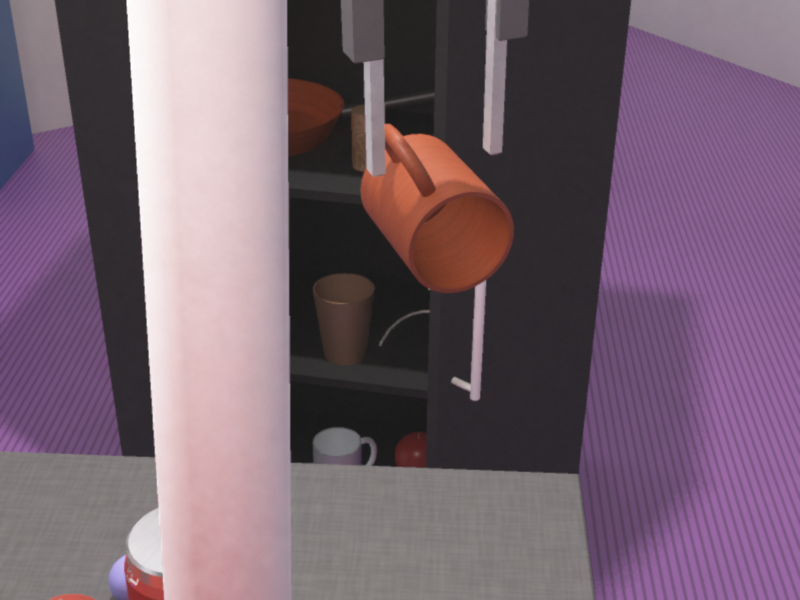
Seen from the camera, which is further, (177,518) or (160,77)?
(177,518)

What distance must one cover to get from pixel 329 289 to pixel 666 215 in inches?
55.34

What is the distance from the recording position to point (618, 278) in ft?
8.450

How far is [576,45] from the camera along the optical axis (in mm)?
1232

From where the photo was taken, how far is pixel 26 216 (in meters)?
2.826

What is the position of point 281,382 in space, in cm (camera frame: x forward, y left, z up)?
(33.1, 3.5, -2.4)

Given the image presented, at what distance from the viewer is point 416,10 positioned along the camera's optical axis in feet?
5.514

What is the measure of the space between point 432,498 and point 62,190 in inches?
87.53

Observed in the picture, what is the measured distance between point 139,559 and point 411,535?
271mm

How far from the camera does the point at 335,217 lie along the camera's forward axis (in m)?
1.885

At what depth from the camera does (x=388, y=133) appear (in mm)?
678

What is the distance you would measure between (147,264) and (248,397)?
0.047 meters

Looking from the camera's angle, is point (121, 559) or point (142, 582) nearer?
point (142, 582)

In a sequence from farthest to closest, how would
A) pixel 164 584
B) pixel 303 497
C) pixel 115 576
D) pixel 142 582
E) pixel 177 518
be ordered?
pixel 303 497
pixel 115 576
pixel 142 582
pixel 164 584
pixel 177 518

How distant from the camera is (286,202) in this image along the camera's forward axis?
316 mm

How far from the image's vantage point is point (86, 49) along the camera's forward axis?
1441mm

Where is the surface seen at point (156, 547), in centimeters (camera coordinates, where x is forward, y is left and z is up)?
(75.2, 16.2, -16.4)
